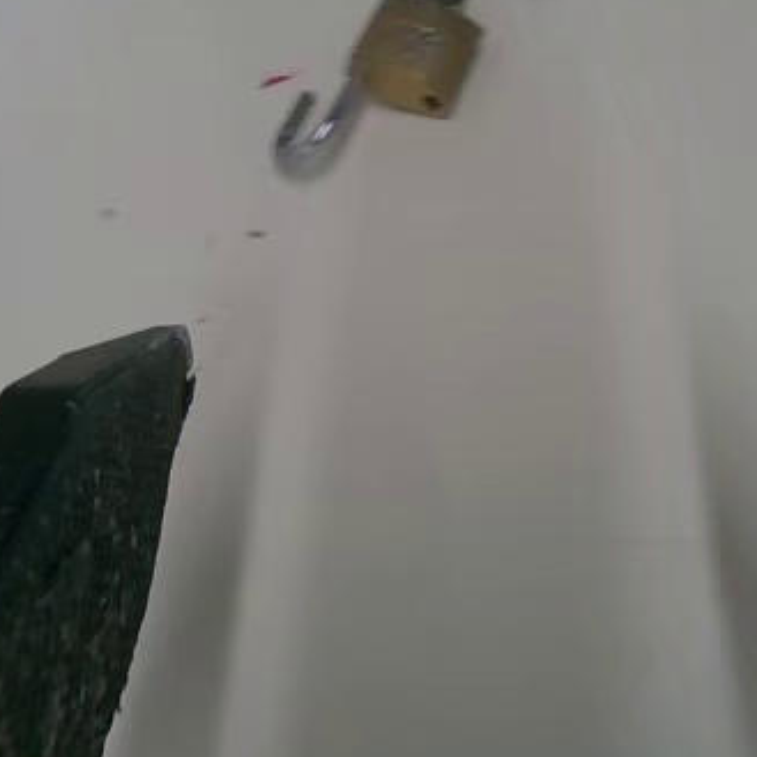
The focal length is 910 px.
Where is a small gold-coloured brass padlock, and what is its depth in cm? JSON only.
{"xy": [417, 47], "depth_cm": 18.7}
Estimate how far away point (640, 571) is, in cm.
14.0
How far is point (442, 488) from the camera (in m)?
0.150
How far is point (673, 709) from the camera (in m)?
0.129
